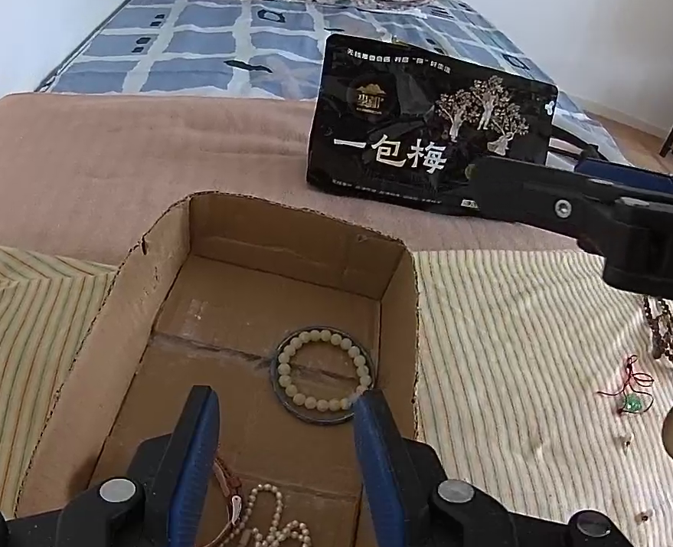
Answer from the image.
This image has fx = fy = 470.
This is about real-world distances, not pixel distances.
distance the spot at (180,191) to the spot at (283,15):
67.4 cm
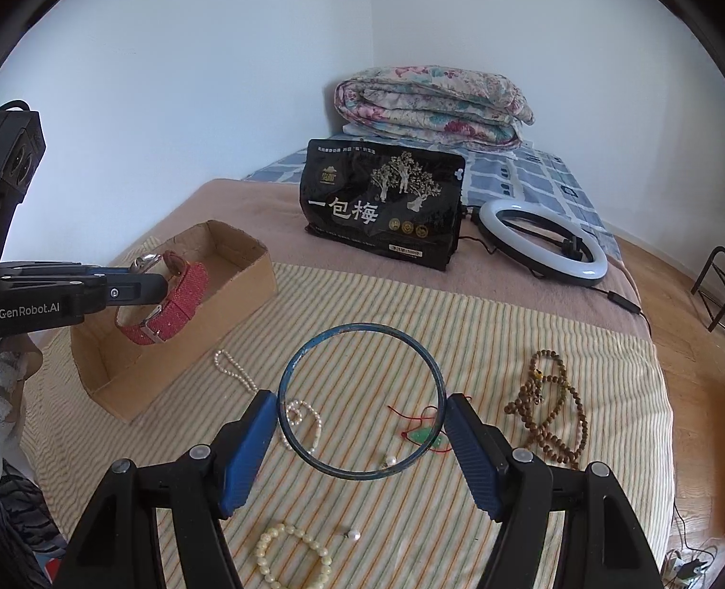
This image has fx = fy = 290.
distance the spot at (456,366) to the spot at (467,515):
14.0 cm
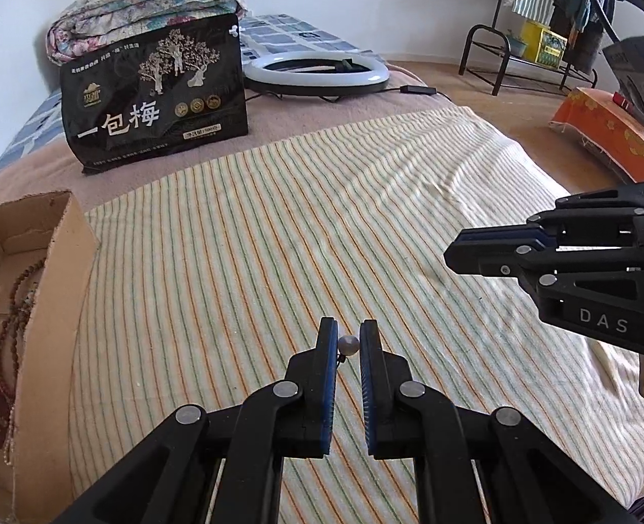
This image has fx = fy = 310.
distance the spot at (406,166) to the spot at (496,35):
198.0 cm
